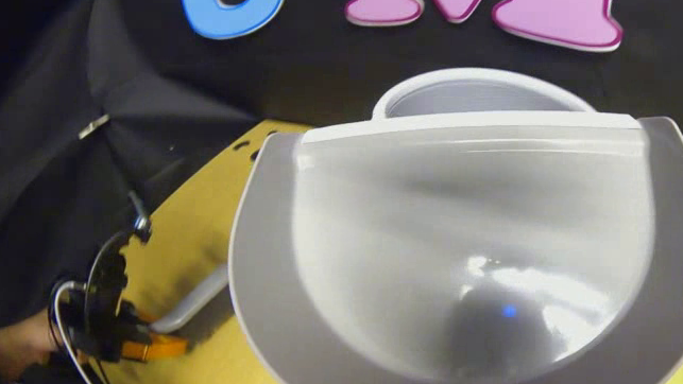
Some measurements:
The spot at (477,377) or the translucent grey dustpan located at (472,262), farther from camera?
Answer: translucent grey dustpan located at (472,262)
What is the true 3D distance from the spot at (309,355) to the translucent grey dustpan located at (472,262), in cm? Just the number.
Answer: 8.6
Please estimate how far the spot at (582,182) lies from the spot at (665,273). In cm, please. Just the number.
Answer: 6.0
Say whether the spot at (665,273) is located less than 5 cm from the camera that shot this. (yes/no)
Answer: No.
How far is the spot at (470,374) to the spot at (477,377), in cm? Just the number.
Answer: 0.3
